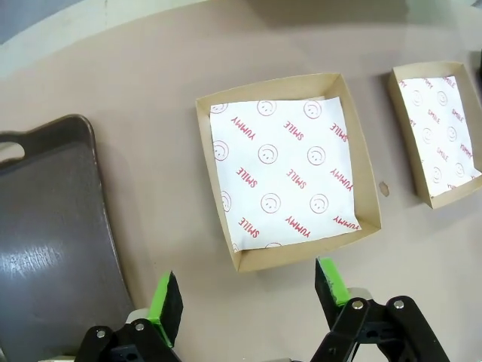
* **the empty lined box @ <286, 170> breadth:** 138 mm
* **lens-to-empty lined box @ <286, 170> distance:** 240 mm
